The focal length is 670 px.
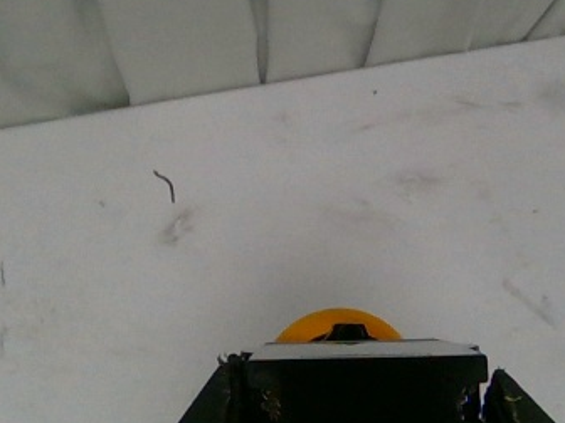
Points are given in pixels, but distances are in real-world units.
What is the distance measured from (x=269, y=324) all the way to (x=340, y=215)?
97mm

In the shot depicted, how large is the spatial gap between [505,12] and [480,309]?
0.248 metres

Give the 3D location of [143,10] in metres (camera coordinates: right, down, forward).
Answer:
(-0.092, -0.134, 0.450)

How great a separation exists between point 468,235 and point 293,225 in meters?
0.120

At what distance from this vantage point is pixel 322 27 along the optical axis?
1.655ft

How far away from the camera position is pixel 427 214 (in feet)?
1.537

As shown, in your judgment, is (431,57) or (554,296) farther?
(431,57)

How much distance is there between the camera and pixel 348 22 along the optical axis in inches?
19.92

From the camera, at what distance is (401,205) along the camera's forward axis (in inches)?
18.65

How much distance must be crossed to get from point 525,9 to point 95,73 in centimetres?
33.7

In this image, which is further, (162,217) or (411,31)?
(411,31)

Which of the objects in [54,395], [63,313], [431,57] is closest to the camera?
[54,395]

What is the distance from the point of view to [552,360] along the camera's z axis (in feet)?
1.306

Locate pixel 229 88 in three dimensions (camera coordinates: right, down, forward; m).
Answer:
(-0.042, -0.099, 0.542)

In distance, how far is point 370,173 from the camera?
0.492 meters

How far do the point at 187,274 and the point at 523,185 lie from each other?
24.6 centimetres

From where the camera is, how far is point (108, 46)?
481 millimetres

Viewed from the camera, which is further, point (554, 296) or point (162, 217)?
point (162, 217)

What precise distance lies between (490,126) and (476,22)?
8.6cm

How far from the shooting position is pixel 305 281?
0.440m

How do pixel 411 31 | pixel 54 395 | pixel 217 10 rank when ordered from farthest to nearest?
pixel 411 31, pixel 217 10, pixel 54 395

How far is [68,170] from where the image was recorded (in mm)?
506

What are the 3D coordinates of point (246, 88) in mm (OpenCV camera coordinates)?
(-29, -100, 549)
